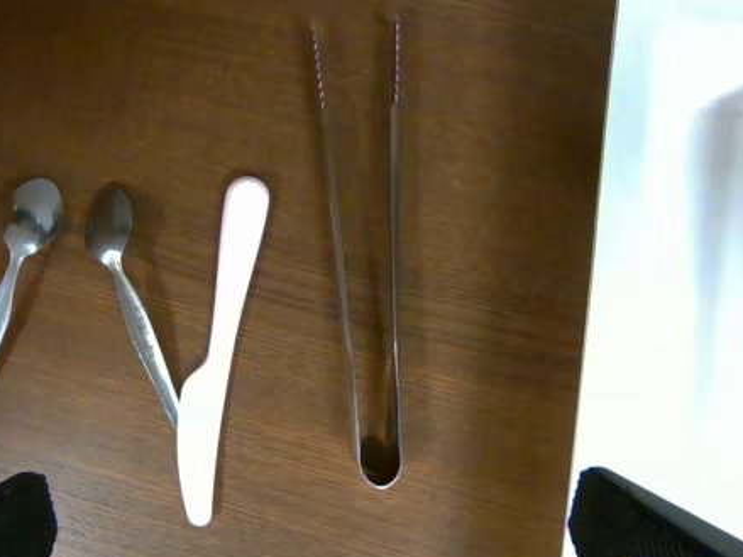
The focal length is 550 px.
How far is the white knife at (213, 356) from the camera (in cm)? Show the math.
Real size ≈ 17.0 cm
Endpoints: (186, 508), (247, 176)
Apparent size = √((247 − 186)² + (508 − 176)²) = 338 px
Depth = focal length × real size ÷ apparent size = 550 × 17.0 ÷ 338 = 27.7 cm
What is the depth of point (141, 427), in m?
0.280
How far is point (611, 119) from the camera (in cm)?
22.0
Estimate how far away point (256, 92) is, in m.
0.282
